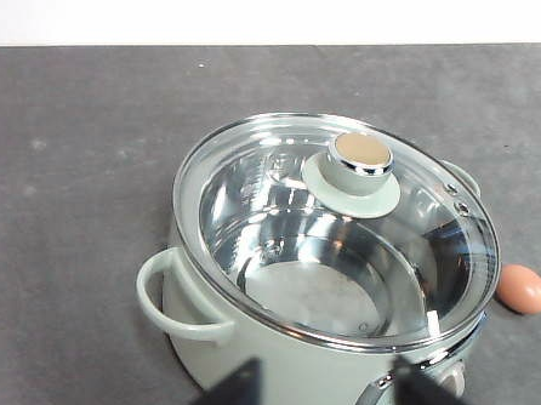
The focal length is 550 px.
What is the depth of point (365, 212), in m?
0.353
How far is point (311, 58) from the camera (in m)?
0.834
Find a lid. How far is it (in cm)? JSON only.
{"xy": [337, 234], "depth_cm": 50.0}
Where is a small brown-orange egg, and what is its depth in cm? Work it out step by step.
Position in the image: (520, 291)
Opposite edges: (518, 312), (530, 270)
Apparent span = sqrt((530 - 518)**2 + (312 - 270)**2) = 44 px
True span ~ 4.4 cm
Depth = focal length * true span / apparent span = 550 * 4.4 / 44 = 55.0 cm
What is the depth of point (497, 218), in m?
0.666
